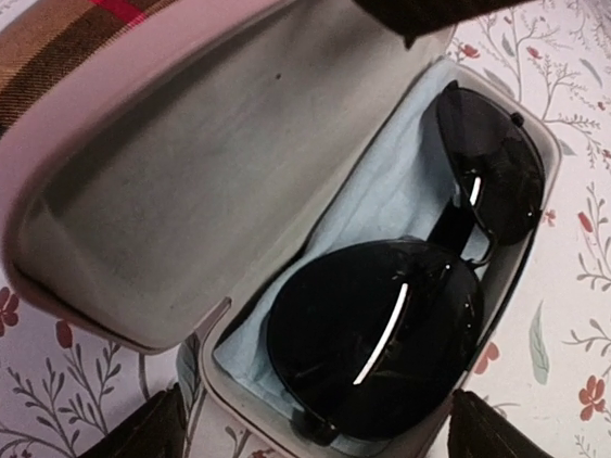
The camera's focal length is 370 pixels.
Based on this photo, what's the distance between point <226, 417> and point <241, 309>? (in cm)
about 3.3 centimeters
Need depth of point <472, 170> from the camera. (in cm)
about 11.2 centimeters
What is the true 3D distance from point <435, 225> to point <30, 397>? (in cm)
about 15.0 centimeters
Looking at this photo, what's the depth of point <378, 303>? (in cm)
about 9.2 centimeters
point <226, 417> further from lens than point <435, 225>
no
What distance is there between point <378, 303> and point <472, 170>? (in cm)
about 5.6 centimeters
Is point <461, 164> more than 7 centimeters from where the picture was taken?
yes
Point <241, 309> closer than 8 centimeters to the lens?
no
